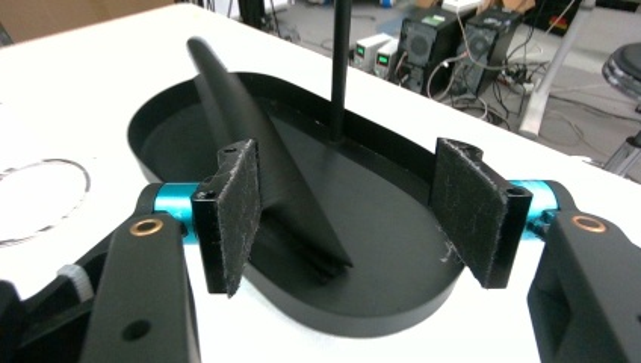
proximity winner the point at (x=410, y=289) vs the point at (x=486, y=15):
the point at (x=410, y=289)
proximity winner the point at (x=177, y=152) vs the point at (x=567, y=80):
the point at (x=177, y=152)
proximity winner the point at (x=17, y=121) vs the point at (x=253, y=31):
the point at (x=17, y=121)
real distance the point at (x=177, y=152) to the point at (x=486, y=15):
163 cm
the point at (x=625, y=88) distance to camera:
70 cm
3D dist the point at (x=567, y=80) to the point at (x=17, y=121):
220 cm
